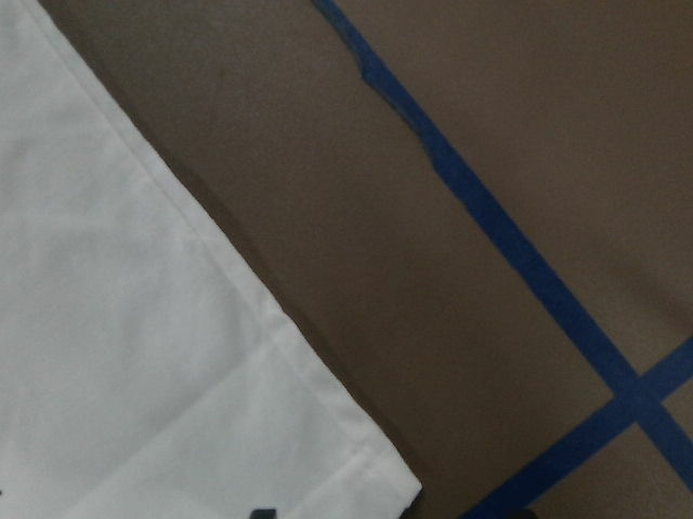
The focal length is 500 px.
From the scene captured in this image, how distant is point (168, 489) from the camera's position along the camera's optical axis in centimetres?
16.2

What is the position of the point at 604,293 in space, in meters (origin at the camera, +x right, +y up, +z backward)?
(0.084, -0.012, -0.164)

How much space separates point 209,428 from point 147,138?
0.339 feet

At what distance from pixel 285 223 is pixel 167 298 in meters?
0.047

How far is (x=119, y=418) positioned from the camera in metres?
0.165

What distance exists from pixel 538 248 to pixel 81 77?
0.565 ft

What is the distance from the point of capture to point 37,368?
17.0cm

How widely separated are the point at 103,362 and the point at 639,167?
7.56 inches

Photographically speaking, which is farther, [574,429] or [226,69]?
[226,69]

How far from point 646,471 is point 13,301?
0.218 meters

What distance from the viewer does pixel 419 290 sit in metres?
0.168

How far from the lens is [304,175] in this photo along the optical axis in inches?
6.88

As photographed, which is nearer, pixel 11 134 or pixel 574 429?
pixel 574 429

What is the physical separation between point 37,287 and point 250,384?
0.083 meters

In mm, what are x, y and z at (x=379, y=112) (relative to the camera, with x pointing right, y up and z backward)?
(11, 51, -176)

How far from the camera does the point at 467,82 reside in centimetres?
17.5

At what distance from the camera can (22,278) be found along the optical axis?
175 mm

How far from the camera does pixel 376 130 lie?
0.574ft

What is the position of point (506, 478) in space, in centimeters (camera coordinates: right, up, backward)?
(5.1, -7.1, -16.0)

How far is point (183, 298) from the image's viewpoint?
0.169 meters
